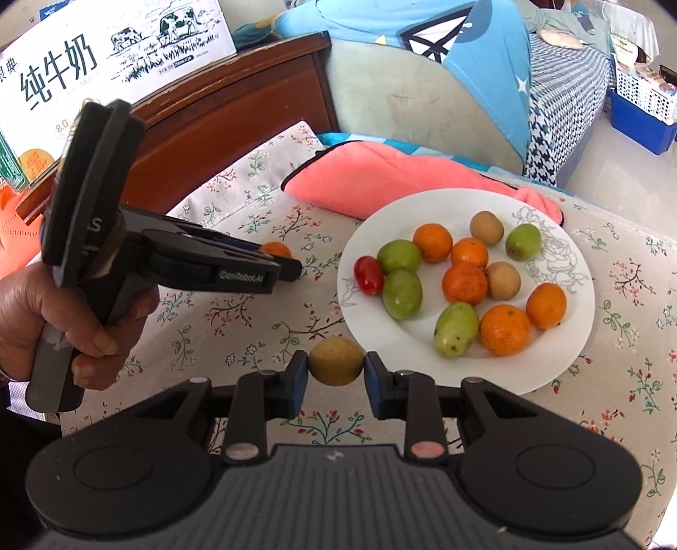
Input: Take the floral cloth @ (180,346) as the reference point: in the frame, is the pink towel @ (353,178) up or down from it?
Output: Up
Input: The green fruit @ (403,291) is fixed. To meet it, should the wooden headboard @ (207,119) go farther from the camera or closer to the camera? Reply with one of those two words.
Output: Closer
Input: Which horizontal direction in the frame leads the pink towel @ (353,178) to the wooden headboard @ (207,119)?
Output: Left
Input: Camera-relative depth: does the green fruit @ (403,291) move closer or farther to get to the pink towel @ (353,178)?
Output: Farther
